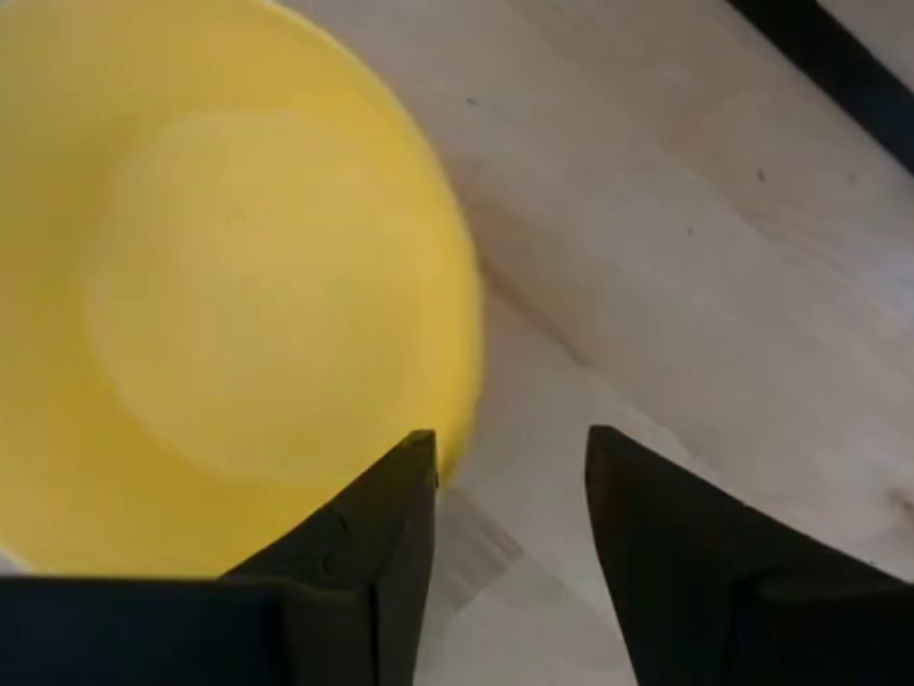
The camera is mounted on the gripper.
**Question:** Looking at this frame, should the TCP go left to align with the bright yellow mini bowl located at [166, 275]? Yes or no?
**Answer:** Yes

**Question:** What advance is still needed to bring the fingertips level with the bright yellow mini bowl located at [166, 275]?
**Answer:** Around 4.4 centimeters

